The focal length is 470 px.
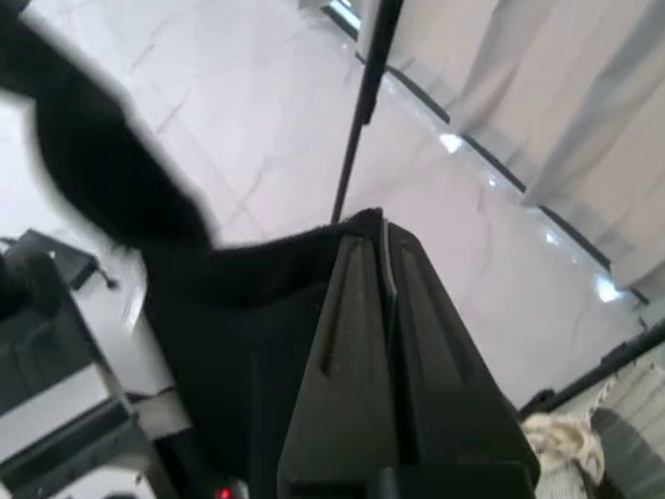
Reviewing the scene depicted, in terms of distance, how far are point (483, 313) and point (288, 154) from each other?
0.836 m

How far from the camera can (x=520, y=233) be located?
1.604 meters

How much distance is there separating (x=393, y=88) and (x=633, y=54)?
3.036 feet

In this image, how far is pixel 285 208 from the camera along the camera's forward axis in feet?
4.923

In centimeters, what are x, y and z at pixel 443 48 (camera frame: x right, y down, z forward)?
(42.4, -76.9, 178.8)

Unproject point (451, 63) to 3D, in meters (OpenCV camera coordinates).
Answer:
(0.456, -0.712, 1.785)

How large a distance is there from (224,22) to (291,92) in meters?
0.530

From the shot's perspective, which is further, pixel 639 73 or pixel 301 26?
pixel 301 26

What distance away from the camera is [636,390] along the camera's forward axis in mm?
878

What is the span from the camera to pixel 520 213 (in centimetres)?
166.1

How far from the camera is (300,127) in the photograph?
5.694 ft

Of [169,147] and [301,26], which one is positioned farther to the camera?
[301,26]

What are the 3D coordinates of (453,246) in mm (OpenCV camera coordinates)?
(392, -9, 1520)

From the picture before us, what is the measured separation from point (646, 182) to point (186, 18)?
1.875 metres

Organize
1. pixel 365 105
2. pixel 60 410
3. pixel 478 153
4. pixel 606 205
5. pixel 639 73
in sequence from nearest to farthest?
pixel 60 410
pixel 365 105
pixel 639 73
pixel 606 205
pixel 478 153

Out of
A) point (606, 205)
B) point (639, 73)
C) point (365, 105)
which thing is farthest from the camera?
point (606, 205)

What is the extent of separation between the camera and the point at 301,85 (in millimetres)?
1879

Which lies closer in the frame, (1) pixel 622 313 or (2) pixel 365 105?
(2) pixel 365 105

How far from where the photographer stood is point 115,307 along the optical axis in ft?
3.971

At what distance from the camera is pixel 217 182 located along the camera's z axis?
1.515 m

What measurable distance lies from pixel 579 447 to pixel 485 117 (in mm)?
1372

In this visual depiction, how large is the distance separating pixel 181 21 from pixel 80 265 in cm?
128.6

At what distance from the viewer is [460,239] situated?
154.7 cm
